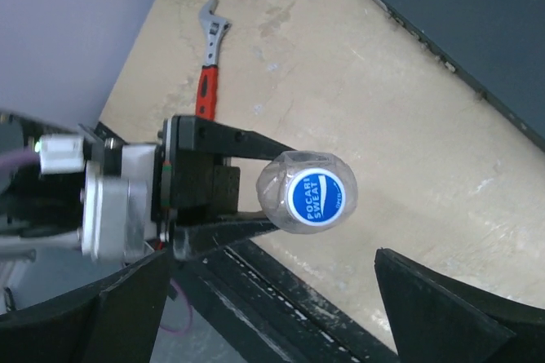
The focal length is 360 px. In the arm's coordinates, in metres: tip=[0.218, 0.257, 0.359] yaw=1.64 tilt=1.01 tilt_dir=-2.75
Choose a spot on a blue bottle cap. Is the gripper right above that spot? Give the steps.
Blue bottle cap: pixel (316, 199)
Spot straight below the gripper: (395, 246)
Error right in the picture ≈ 0.007 m (as if seen from straight overhead; perspective puts the point's pixel left of the landing spot)
Error up in the picture ≈ 0.028 m
Picture right, in the arm's axes = (cos(yaw), sin(yaw)) = (cos(1.64), sin(1.64)) = (-0.069, 0.998)
Picture up, in the arm's axes = (-sin(yaw), cos(yaw)) = (-0.998, -0.069)
Move = error right × picture right + error up × picture up = 0.007 × (-0.069, 0.998) + 0.028 × (-0.998, -0.069) = (-0.028, 0.005) m
New position = tip + move = (0.218, 0.257) + (-0.028, 0.005) = (0.190, 0.262) m
Length of the move = √((-0.028)² + 0.005²) = 0.028 m
Lined up (within 0.02 m)? 0.028 ≥ 0.02, so no
